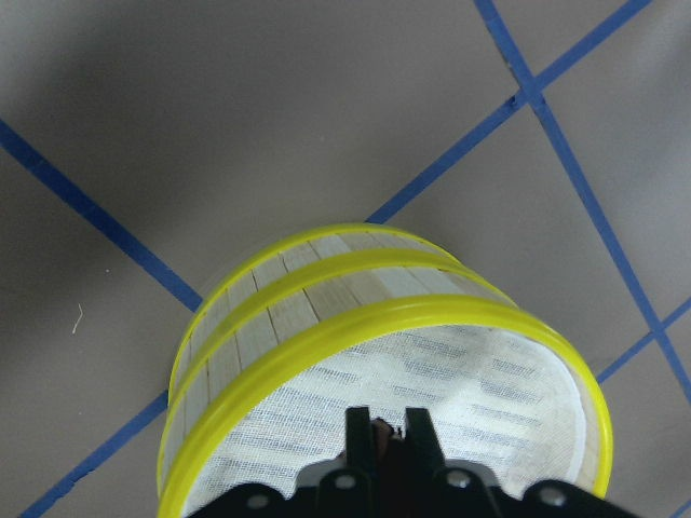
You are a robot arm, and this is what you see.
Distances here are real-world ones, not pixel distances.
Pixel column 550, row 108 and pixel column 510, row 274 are 11.4 cm apart.
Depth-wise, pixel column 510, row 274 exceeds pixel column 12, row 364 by 7.8 cm.
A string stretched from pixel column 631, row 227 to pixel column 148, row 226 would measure 33.4 cm.
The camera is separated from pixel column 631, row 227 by 37.1 cm.
